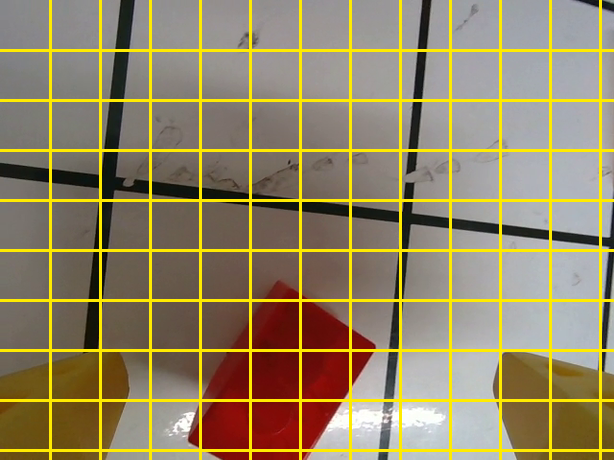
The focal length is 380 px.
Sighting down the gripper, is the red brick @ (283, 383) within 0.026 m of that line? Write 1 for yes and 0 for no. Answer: 1
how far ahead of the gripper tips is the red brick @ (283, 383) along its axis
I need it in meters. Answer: Something like 0.007 m.
